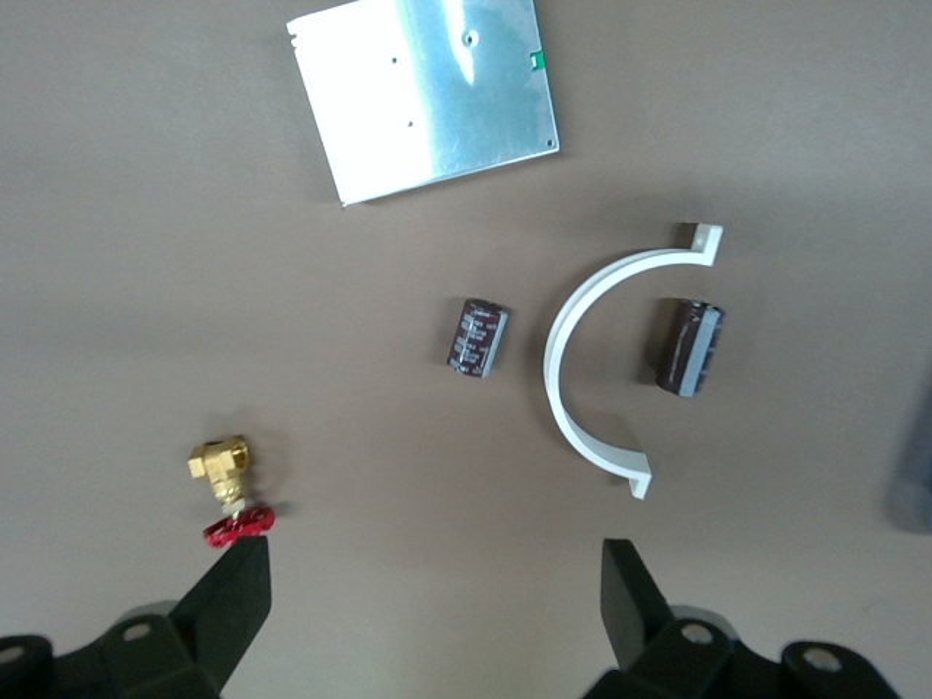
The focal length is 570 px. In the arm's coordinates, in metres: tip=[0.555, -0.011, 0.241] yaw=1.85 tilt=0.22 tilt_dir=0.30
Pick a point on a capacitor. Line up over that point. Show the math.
Capacitor: at (484, 319)
Going straight down, the gripper lands at: (453, 345)
Offset right in the picture ~ 0.020 m
Offset up in the picture ~ 0.019 m
Picture right, in the arm's axes = (cos(yaw), sin(yaw)) = (cos(1.85), sin(1.85)) = (-0.276, 0.961)
Picture up, in the arm's axes = (-sin(yaw), cos(yaw)) = (-0.961, -0.276)
Move = offset right * picture right + offset up * picture up = 0.020 * (-0.276, 0.961) + 0.019 * (-0.961, -0.276) = (-0.024, 0.014) m
Target = tip + move = (0.555, -0.011) + (-0.024, 0.014) = (0.531, 0.003) m
Length of the move = sqrt((-0.024)**2 + 0.014**2) = 0.028 m
Already lined up (within 0.02 m)? 0.028 >= 0.02, so no
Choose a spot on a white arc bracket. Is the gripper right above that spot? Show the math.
White arc bracket: at (622, 462)
Going straight down, the gripper lands at: (453, 345)
Offset right in the picture ~ 0.120 m
Offset up in the picture ~ -0.092 m
Picture right, in the arm's axes = (cos(yaw), sin(yaw)) = (cos(1.85), sin(1.85)) = (-0.276, 0.961)
Picture up, in the arm's axes = (-sin(yaw), cos(yaw)) = (-0.961, -0.276)
Move = offset right * picture right + offset up * picture up = 0.120 * (-0.276, 0.961) + (-0.092) * (-0.961, -0.276) = (0.055, 0.141) m
Target = tip + move = (0.555, -0.011) + (0.055, 0.141) = (0.610, 0.130) m
Length of the move = sqrt(0.055**2 + 0.141**2) = 0.151 m
Lined up (within 0.02 m)? 0.151 >= 0.02, so no
